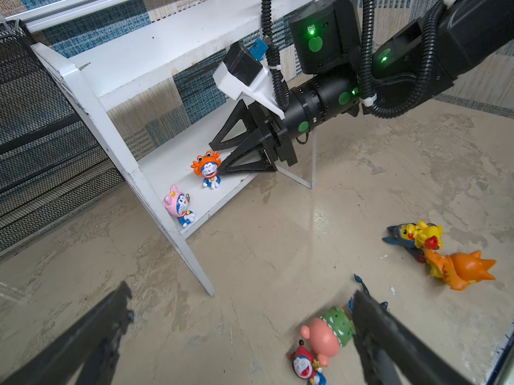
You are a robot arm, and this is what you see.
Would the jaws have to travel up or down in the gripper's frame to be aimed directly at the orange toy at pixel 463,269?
down
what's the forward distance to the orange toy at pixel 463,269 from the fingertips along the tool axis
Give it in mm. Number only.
156
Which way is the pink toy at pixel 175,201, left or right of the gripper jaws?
left
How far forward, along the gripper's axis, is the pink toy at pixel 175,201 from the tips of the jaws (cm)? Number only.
16.4
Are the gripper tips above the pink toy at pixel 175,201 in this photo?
no
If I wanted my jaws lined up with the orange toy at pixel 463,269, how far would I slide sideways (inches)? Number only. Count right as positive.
12.0
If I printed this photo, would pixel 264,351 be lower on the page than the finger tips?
yes
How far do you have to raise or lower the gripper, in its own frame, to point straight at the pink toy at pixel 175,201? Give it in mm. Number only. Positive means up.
-58
